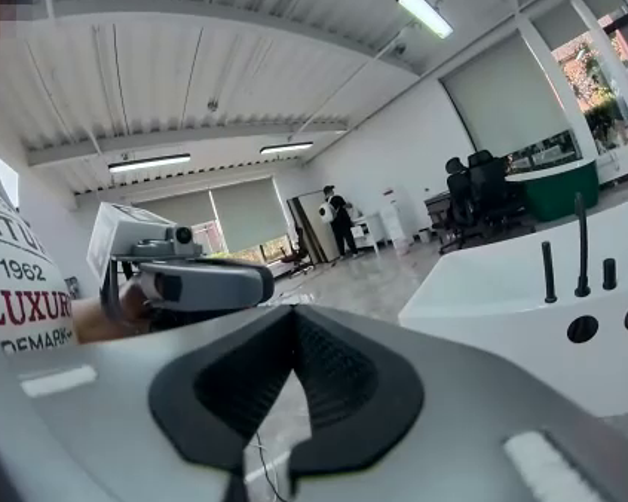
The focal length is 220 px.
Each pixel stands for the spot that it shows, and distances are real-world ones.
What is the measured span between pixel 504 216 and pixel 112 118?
14.972 feet

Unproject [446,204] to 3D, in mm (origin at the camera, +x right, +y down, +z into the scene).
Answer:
(1985, -619, 3056)

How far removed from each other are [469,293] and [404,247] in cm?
272.5

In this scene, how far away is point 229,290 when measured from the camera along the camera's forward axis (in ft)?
0.58

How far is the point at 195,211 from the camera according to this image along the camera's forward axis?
4.20 m

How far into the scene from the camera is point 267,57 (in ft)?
5.58

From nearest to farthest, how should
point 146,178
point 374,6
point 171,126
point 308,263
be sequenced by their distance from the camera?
point 374,6, point 171,126, point 146,178, point 308,263

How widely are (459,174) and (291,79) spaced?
2.40 meters

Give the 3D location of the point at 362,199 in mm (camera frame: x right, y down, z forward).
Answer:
(1090, -1096, 4770)

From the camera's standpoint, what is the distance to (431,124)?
3145 millimetres

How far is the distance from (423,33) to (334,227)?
12.378 feet

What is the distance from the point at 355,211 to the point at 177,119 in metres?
4.00

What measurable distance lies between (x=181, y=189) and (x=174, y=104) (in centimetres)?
237.6

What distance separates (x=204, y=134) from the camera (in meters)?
2.61

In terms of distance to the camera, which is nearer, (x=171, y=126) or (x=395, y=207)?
(x=171, y=126)

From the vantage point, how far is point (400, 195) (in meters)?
4.12

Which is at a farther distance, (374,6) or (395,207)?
(395,207)

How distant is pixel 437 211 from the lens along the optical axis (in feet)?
8.93

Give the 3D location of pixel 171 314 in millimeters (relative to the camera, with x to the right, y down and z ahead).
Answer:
(-129, 64, 188)

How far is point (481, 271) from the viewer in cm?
121.7

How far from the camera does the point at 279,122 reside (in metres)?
3.32

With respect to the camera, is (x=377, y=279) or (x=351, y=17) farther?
(x=377, y=279)

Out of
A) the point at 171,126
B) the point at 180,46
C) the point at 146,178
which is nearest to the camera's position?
the point at 180,46
